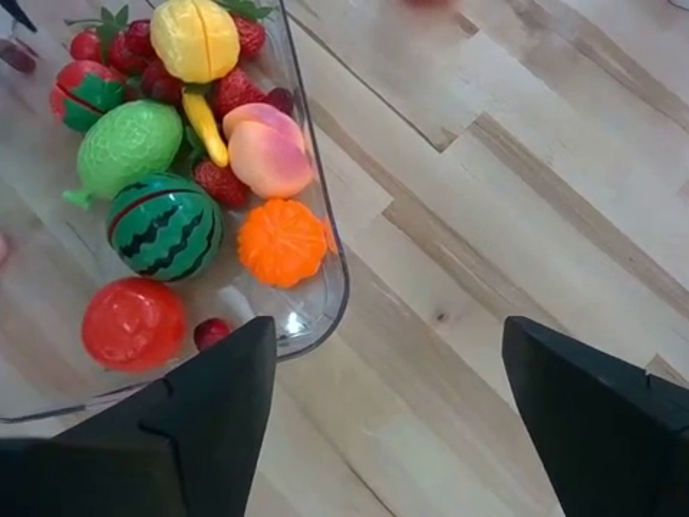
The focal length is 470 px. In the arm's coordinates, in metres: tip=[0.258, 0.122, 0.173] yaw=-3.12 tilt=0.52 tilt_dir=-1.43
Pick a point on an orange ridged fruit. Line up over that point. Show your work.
Orange ridged fruit: at (283, 240)
Going straight down, the gripper lands at: (396, 332)
Error right in the image ≈ -0.064 m
Error up in the image ≈ 0.051 m
Image right, in the arm's axes = (cos(yaw), sin(yaw)) = (cos(-3.12), sin(-3.12)) = (-1.000, -0.022)
Image up, in the arm's axes = (-sin(yaw), cos(yaw)) = (0.022, -1.000)
Move = error right × image right + error up × image up = -0.064 × (-1.000, -0.022) + 0.051 × (0.022, -1.000) = (0.065, -0.050) m
Target = tip + move = (0.258, 0.122) + (0.065, -0.050) = (0.323, 0.072) m
Distance to move = √(0.065² + (-0.050)²) = 0.082 m
Lined up before moving (within 0.02 m)? 0.082 ≥ 0.02, so no
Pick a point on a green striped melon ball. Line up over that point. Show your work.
Green striped melon ball: at (165, 227)
Going straight down, the gripper lands at: (396, 332)
Error right in the image ≈ -0.120 m
Error up in the image ≈ 0.054 m
Image right, in the arm's axes = (cos(yaw), sin(yaw)) = (cos(-3.12), sin(-3.12)) = (-1.000, -0.022)
Image up, in the arm's axes = (-sin(yaw), cos(yaw)) = (0.022, -1.000)
Move = error right × image right + error up × image up = -0.120 × (-1.000, -0.022) + 0.054 × (0.022, -1.000) = (0.121, -0.051) m
Target = tip + move = (0.258, 0.122) + (0.121, -0.051) = (0.379, 0.071) m
Distance to move = √(0.121² + (-0.051)²) = 0.131 m
Lined up before moving (within 0.02 m)? 0.131 ≥ 0.02, so no
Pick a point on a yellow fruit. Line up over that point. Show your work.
Yellow fruit: at (195, 40)
Going straight down, the gripper lands at: (396, 332)
Error right in the image ≈ -0.110 m
Error up in the image ≈ 0.158 m
Image right, in the arm's axes = (cos(yaw), sin(yaw)) = (cos(-3.12), sin(-3.12)) = (-1.000, -0.022)
Image up, in the arm's axes = (-sin(yaw), cos(yaw)) = (0.022, -1.000)
Move = error right × image right + error up × image up = -0.110 × (-1.000, -0.022) + 0.158 × (0.022, -1.000) = (0.113, -0.156) m
Target = tip + move = (0.258, 0.122) + (0.113, -0.156) = (0.371, -0.034) m
Distance to move = √(0.113² + (-0.156)²) = 0.193 m
Lined up before moving (within 0.02 m)? 0.193 ≥ 0.02, so no
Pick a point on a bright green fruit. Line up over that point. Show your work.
Bright green fruit: at (128, 141)
Going straight down, the gripper lands at: (396, 332)
Error right in the image ≈ -0.153 m
Error up in the image ≈ 0.107 m
Image right, in the arm's axes = (cos(yaw), sin(yaw)) = (cos(-3.12), sin(-3.12)) = (-1.000, -0.022)
Image up, in the arm's axes = (-sin(yaw), cos(yaw)) = (0.022, -1.000)
Move = error right × image right + error up × image up = -0.153 × (-1.000, -0.022) + 0.107 × (0.022, -1.000) = (0.155, -0.104) m
Target = tip + move = (0.258, 0.122) + (0.155, -0.104) = (0.413, 0.018) m
Distance to move = √(0.155² + (-0.104)²) = 0.187 m
Lined up before moving (within 0.02 m)? 0.187 ≥ 0.02, so no
